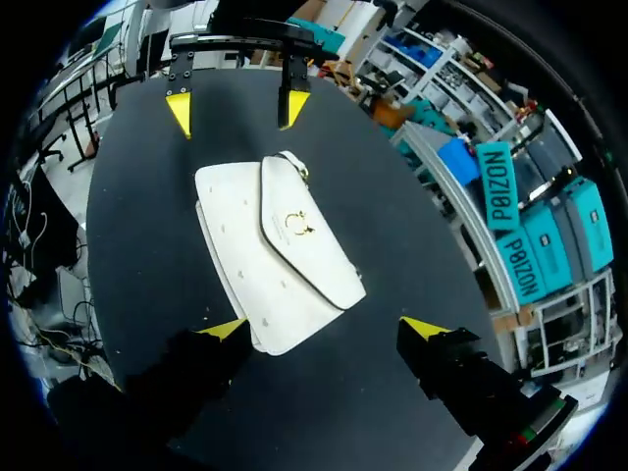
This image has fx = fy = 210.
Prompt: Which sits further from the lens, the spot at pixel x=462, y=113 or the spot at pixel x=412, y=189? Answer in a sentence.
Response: The farther one is the spot at pixel x=462, y=113.

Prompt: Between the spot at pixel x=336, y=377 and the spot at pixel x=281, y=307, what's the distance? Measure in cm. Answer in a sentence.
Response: I get 12.3 cm.

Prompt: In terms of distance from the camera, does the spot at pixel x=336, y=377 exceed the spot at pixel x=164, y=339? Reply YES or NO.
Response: YES

